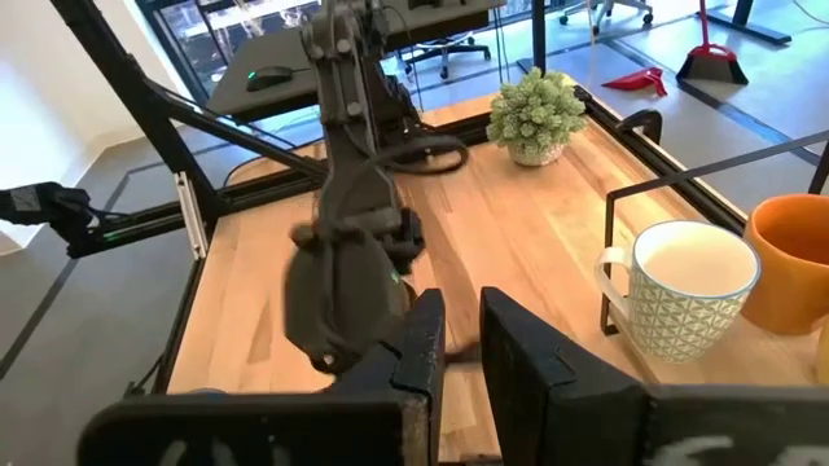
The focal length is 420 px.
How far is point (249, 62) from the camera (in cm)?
123.1
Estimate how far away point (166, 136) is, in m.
0.67
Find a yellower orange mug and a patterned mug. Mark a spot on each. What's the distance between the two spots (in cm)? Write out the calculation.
Yellower orange mug: at (786, 228), depth ~ 36.8 cm
Patterned mug: at (692, 264), depth ~ 34.4 cm
Gap across the image ~ 10.4 cm
Depth gap = 36.8 - 34.4 = 2.4 cm
Total distance = sqrt(gap across the image**2 + depth gap**2) = sqrt(10.4**2 + 2.4**2) = 10.7 cm
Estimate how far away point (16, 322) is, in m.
2.04
